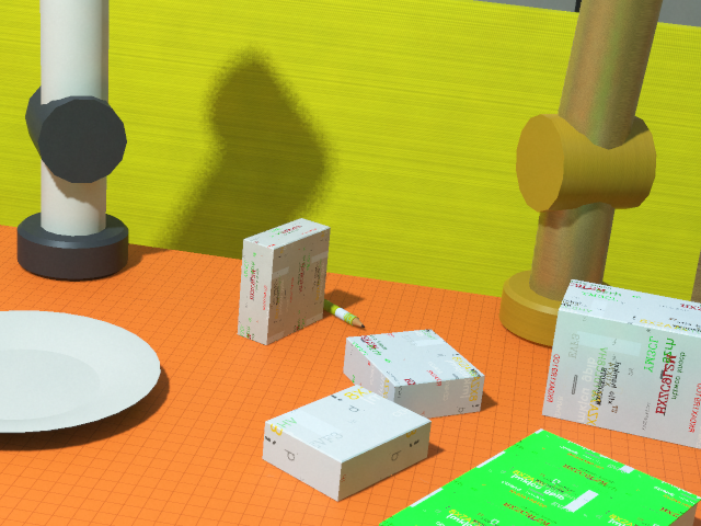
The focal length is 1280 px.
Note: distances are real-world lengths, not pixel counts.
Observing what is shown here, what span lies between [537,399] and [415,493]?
17.7cm

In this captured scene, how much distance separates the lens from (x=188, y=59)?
57.34 inches

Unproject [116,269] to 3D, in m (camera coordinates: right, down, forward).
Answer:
(-0.199, 0.005, 1.090)

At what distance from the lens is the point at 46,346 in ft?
3.073

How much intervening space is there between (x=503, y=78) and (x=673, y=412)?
605mm

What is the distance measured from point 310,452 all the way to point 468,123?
71.3 centimetres

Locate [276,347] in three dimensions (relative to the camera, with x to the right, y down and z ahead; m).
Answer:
(-0.057, 0.065, 0.985)

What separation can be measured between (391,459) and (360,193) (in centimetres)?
69.6

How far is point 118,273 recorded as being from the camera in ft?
3.605

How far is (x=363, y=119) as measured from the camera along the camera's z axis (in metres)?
1.446

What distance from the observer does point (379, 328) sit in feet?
3.408

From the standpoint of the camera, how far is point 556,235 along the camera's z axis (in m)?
1.020

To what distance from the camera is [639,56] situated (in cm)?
95.8

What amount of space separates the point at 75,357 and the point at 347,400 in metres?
0.214

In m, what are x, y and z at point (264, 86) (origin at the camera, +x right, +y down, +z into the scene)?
(-0.098, -0.201, 1.452)

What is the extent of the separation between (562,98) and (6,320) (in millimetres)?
457

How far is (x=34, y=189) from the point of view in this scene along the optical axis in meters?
1.542

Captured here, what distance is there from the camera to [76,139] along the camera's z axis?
40.69 inches
